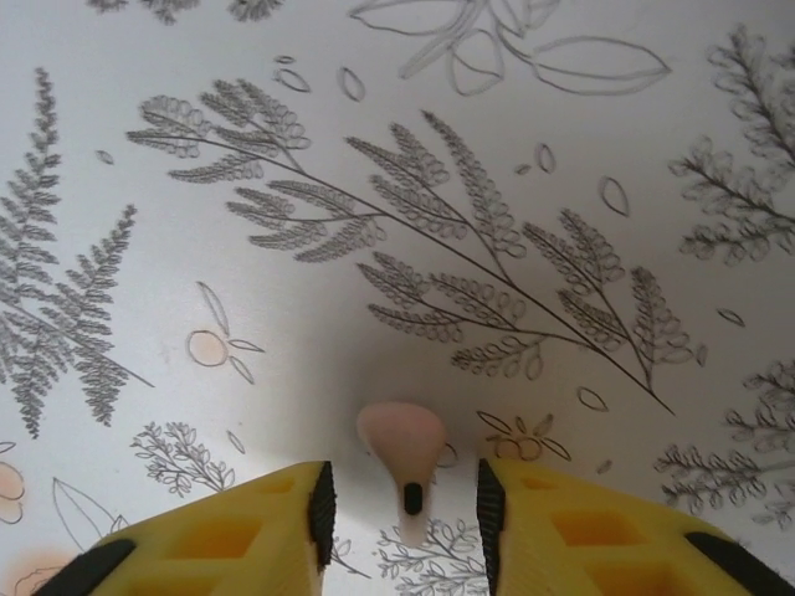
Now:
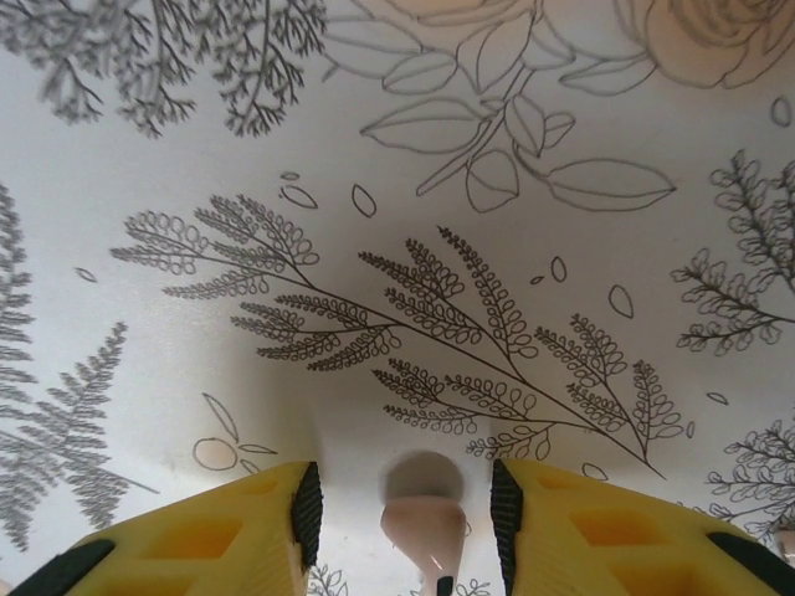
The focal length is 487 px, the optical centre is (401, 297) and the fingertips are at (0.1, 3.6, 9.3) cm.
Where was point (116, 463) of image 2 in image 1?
[118, 352]
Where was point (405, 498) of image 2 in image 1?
[383, 404]
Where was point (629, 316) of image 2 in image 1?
[624, 213]
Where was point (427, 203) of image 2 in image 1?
[412, 86]
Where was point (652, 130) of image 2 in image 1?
[642, 6]
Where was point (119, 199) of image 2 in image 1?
[137, 83]
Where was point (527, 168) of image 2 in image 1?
[511, 49]
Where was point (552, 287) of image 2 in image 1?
[539, 178]
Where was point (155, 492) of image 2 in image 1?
[151, 386]
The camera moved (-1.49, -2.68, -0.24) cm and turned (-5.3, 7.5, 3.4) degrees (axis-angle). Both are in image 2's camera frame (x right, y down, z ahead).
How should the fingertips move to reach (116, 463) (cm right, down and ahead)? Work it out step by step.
Match in image 1: (118, 352)
Lens distortion: small
With the camera's turn undone = (118, 352) rotated by (5.3, -7.5, -3.4) degrees = (31, 330)
Disparity in y = 330 - 463 = -133 px
Pixels from centre = 330 - 297 = 33 px
Depth = (focal length * move down - pixels from centre * move ahead) / disparity = (487 * (-2.68) - 33 * (-0.24)) / (-133) = (-1305.16 - (-7.92)) / (-133) = -1297.24 / (-133) = 9.8 cm
Right of the camera = (x - centre x) * depth / focal length = (116 - 401) * 9.8 / 487 = -5.7 cm
Down from the camera = (y - centre y) * depth / focal length = (463 - 297) * 9.8 / 487 = 3.3 cm
Offset = (right, down, depth) - fingertips = (-5.7, 3.3, 9.8) - (0.1, 3.6, 9.3) = (-5.8, -0.3, 0.5) cm
Between the fingers? no
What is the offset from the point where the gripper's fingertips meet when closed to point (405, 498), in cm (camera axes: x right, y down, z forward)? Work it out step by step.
Match in image 1: (383, 404)
Lens distortion: small
With the camera's turn undone = (383, 404) rotated by (5.3, -7.5, -3.4) degrees = (324, 361)
Disparity in y = 361 - 498 = -137 px
Pixels from centre = 361 - 297 = 64 px
Depth = (focal length * move down - pixels from centre * move ahead) / disparity = (487 * (-2.68) - 64 * (-0.24)) / (-137) = (-1305.16 - (-15.36)) / (-137) = -1289.8 / (-137) = 9.4 cm
Right of the camera = (x - centre x) * depth / focal length = (405 - 401) * 9.4 / 487 = 0.1 cm
Down from the camera = (y - centre y) * depth / focal length = (498 - 297) * 9.4 / 487 = 3.9 cm
Offset = (right, down, depth) - fingertips = (0.1, 3.9, 9.4) - (0.1, 3.6, 9.3) = (0.0, 0.3, 0.1) cm
Between the fingers? yes
